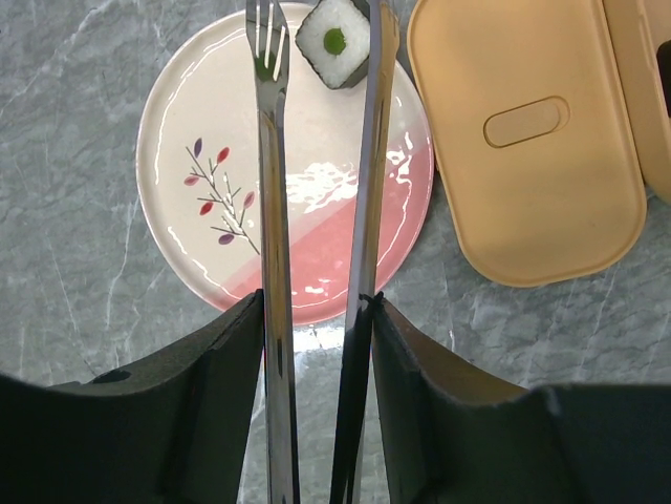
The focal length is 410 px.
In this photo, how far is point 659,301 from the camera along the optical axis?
238 millimetres

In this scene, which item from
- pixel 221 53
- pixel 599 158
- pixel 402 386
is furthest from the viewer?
pixel 221 53

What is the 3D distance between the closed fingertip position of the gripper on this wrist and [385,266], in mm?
121

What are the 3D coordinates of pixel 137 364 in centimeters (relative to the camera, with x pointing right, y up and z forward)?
(-4.0, -2.3, 8.4)

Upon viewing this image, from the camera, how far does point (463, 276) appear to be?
264 mm

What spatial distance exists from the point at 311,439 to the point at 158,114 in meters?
0.263

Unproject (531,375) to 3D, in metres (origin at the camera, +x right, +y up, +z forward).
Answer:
(0.127, -0.078, 0.263)

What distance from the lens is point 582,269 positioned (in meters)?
0.238

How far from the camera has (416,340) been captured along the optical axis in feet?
0.328

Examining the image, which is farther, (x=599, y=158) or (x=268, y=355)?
(x=599, y=158)

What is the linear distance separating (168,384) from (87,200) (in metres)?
0.318

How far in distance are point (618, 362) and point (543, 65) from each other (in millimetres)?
182

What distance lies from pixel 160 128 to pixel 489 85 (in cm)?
22.2

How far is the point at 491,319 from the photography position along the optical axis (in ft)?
0.865

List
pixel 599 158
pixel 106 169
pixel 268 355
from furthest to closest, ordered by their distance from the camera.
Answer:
pixel 106 169 → pixel 599 158 → pixel 268 355

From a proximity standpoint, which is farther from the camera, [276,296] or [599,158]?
[599,158]

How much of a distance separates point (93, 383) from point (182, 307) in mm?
264

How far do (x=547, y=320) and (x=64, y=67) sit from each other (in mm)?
396

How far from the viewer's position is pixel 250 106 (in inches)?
10.84

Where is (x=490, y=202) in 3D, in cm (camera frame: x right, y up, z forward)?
(9.4, 3.2, 24.6)

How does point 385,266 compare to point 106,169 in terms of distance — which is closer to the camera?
point 385,266

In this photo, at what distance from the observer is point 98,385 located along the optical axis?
67mm

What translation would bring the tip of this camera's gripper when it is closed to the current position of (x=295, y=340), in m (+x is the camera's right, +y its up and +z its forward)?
(-0.023, -0.045, 0.151)

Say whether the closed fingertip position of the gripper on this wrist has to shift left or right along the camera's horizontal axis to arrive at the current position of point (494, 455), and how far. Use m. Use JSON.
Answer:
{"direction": "right", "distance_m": 0.023}

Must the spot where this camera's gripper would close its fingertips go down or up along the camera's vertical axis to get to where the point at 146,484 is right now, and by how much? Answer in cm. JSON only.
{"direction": "down", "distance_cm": 1.8}

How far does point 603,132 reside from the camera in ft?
0.740

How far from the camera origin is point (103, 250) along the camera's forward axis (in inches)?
13.10
